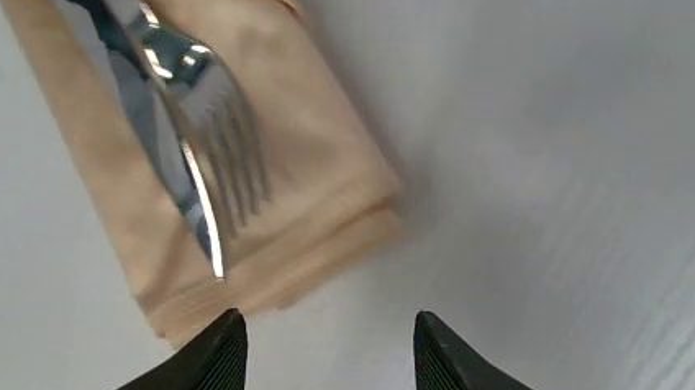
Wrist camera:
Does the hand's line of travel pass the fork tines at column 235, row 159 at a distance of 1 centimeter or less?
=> nope
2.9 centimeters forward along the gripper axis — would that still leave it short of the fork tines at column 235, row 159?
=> yep
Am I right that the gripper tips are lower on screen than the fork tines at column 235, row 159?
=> yep
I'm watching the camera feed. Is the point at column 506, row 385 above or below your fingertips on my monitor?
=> below
